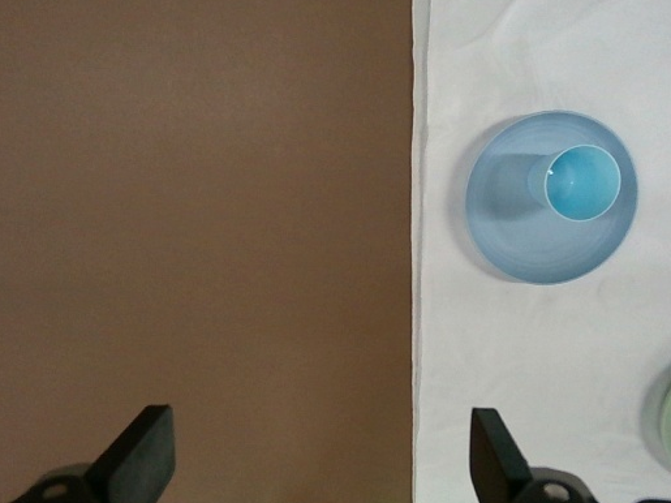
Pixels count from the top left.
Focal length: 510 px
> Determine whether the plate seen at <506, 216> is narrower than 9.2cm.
no
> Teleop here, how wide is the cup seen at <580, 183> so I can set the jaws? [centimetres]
Probably around 9.2cm.
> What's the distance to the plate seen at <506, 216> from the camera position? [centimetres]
The camera is 59.1cm from the plate seen at <506, 216>.
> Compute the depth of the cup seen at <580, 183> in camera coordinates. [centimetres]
54.7cm or so.
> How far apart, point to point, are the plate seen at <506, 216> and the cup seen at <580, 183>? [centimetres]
They're about 8.8cm apart.
